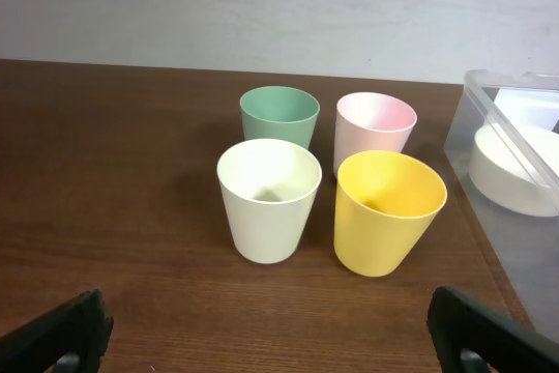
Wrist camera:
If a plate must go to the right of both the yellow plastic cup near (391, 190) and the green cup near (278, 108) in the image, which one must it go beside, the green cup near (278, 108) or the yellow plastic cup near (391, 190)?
the yellow plastic cup
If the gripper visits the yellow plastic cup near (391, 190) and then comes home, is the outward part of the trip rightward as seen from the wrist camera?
yes
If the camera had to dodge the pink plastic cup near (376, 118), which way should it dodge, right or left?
left
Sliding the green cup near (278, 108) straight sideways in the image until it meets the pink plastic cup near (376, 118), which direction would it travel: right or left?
right
